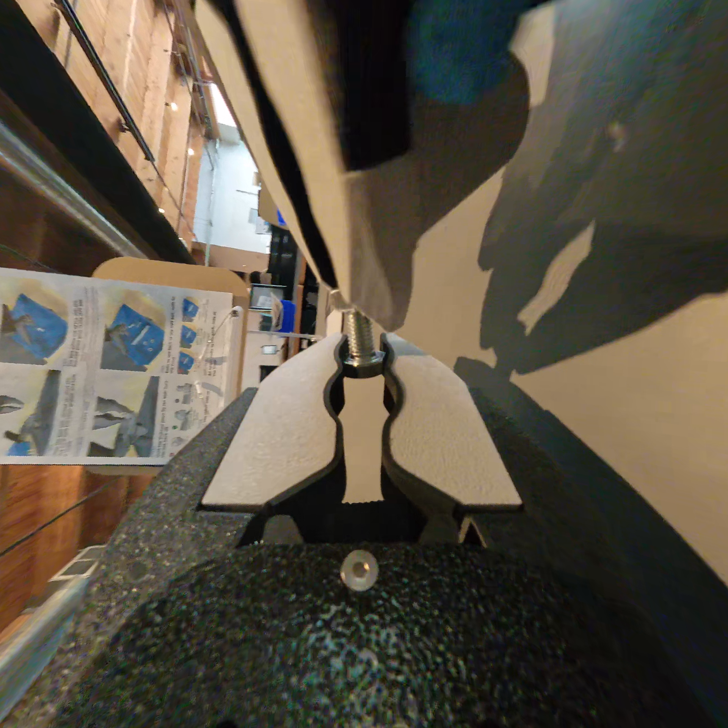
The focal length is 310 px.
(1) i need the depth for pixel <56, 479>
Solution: 368.8 centimeters
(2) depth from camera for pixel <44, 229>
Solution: 304.5 centimeters
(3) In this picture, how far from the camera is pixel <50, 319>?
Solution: 45.9 centimeters
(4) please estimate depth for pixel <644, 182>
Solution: 7.8 centimeters
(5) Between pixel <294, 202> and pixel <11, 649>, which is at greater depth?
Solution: pixel <11, 649>
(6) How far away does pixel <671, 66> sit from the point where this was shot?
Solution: 7.5 centimeters
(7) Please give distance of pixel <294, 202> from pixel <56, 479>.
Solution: 535.0 centimeters
